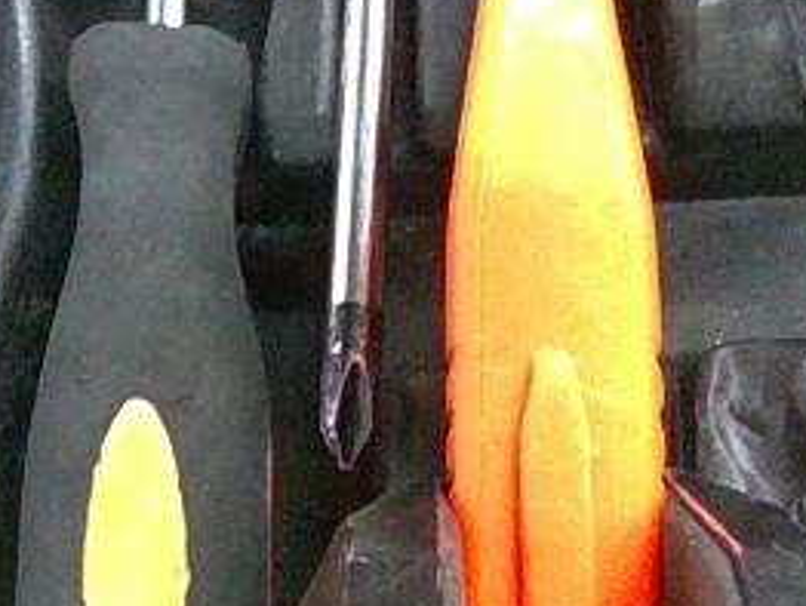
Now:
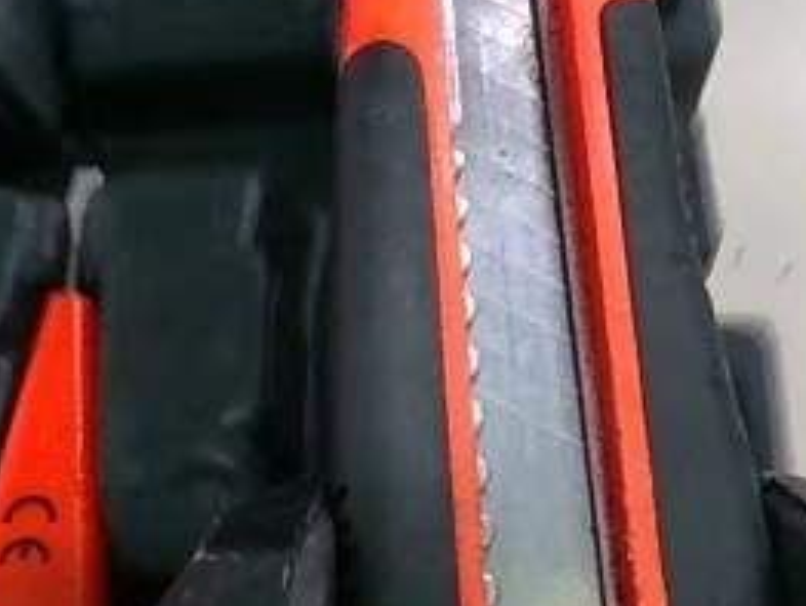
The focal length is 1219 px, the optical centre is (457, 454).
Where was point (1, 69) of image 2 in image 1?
out of view
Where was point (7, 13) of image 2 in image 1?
out of view
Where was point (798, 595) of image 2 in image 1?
on the gripper
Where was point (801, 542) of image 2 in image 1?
on the gripper
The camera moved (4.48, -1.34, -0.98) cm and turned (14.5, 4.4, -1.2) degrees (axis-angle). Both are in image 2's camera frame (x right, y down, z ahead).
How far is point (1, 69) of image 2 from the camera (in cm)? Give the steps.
In image 1: out of view, so can't triangulate
Depth by eye ≈ 14.5 cm
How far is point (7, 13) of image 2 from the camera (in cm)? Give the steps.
In image 1: out of view, so can't triangulate
Depth by eye ≈ 14.8 cm
